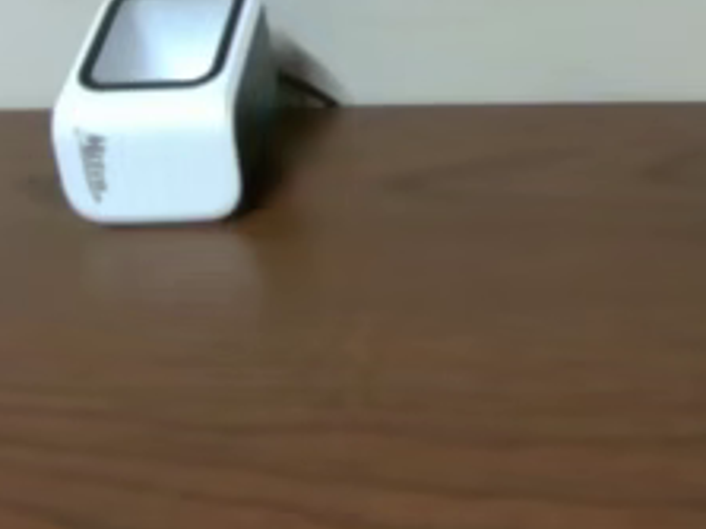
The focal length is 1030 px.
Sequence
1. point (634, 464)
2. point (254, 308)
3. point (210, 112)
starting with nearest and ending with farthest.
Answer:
point (634, 464) < point (254, 308) < point (210, 112)

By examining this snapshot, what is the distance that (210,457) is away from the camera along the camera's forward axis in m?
0.37

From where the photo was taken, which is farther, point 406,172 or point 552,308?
point 406,172

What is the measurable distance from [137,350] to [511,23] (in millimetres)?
285

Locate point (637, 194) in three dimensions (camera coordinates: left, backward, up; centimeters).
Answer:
(-13.9, -48.9, 3.4)

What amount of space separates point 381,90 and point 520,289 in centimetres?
23.1

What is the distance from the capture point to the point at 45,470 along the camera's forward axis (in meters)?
0.38

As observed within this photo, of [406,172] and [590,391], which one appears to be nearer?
[590,391]

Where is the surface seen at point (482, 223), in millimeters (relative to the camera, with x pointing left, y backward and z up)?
(-63, -489, 20)

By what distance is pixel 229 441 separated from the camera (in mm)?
379

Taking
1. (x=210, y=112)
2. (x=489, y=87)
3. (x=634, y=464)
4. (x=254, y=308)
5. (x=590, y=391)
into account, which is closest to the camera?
(x=634, y=464)

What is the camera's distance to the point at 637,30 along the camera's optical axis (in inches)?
22.31

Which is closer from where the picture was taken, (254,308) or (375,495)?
(375,495)

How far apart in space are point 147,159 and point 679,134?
273mm

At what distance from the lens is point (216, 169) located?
0.51 meters

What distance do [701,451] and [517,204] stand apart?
7.71 inches

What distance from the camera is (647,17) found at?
1.840 feet

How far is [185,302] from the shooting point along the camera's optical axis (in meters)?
0.47

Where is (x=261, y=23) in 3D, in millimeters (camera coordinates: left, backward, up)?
(45, -557, 125)

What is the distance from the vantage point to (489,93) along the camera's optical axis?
61.1cm

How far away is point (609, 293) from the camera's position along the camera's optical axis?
16.59 inches

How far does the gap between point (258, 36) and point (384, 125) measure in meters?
0.09

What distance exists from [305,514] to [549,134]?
29.8cm
